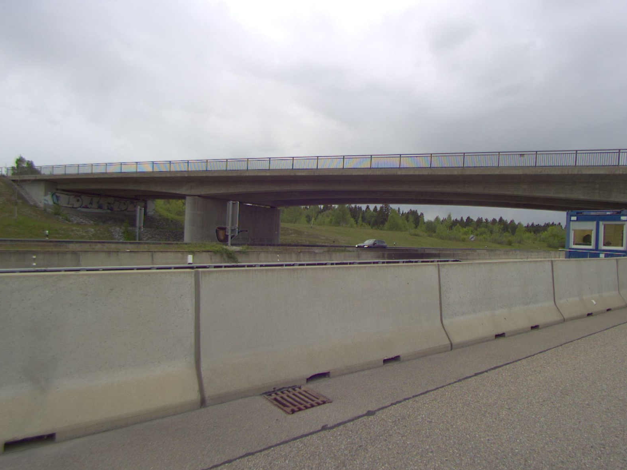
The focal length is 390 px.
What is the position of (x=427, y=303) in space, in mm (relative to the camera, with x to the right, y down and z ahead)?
(1569, 908, 5370)

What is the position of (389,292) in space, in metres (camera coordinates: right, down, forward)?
(0.98, 0.71, 5.03)

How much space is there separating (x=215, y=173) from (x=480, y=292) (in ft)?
121

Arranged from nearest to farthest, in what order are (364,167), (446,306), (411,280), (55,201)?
(411,280)
(446,306)
(364,167)
(55,201)

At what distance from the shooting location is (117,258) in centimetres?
2023

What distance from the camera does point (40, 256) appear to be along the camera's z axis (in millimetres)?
17990

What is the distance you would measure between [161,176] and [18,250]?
26.9 meters

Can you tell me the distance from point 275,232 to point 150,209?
23798 mm

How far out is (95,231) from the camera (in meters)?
44.8

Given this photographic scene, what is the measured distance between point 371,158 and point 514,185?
37.8ft

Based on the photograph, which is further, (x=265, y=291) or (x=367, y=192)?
(x=367, y=192)

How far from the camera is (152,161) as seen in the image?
144 ft

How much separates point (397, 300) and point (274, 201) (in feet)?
154

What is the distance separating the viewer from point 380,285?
496cm

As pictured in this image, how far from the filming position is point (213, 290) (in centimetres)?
371

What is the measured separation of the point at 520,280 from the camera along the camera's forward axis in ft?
22.5

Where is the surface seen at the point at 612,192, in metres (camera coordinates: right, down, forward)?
(21.83, -2.97, 28.31)

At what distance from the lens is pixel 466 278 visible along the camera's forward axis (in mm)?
6009

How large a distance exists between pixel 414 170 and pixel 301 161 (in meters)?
10.5

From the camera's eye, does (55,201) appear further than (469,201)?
Yes

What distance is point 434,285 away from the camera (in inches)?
218

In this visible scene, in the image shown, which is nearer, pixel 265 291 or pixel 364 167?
pixel 265 291

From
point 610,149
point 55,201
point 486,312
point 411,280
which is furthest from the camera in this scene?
point 55,201
